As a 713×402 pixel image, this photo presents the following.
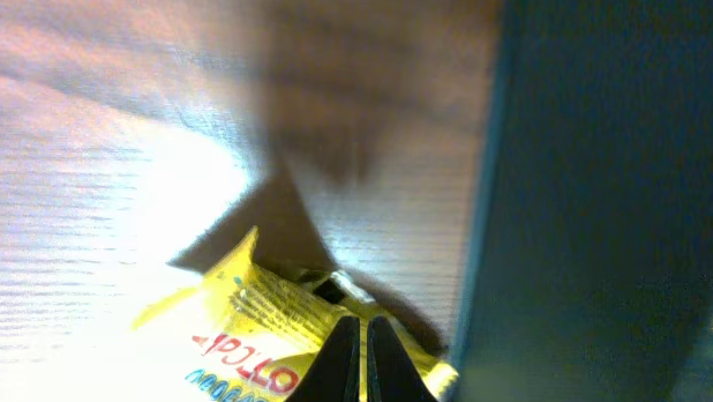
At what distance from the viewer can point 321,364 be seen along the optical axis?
6.7 centimetres

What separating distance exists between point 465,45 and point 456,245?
0.223 feet

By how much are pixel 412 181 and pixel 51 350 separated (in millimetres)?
141

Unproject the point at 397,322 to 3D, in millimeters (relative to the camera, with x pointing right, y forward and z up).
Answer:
(16, 145, -47)

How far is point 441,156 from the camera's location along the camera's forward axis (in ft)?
0.410

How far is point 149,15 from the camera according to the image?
102 mm

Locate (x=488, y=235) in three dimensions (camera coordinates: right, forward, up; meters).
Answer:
(0.047, 0.132, -0.012)

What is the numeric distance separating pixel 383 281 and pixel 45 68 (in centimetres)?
12.1

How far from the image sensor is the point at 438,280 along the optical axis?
0.141m

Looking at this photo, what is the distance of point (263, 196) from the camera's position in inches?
4.83

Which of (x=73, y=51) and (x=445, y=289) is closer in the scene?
(x=73, y=51)

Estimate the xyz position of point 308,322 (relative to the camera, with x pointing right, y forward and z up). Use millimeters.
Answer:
(-15, 117, -38)

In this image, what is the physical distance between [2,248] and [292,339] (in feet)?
0.315

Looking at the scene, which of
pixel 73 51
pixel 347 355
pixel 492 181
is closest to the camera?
pixel 347 355

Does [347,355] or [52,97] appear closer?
[347,355]

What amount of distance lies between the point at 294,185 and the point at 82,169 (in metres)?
0.064

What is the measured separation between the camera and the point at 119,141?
11.2cm

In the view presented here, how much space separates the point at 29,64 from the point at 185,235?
6.2 cm

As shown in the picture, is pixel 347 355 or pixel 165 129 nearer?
pixel 347 355

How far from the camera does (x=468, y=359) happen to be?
15.0 cm

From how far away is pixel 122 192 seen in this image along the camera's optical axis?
0.117 meters

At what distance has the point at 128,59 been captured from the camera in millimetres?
105

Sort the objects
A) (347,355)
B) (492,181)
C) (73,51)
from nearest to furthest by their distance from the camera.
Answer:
(347,355) < (73,51) < (492,181)
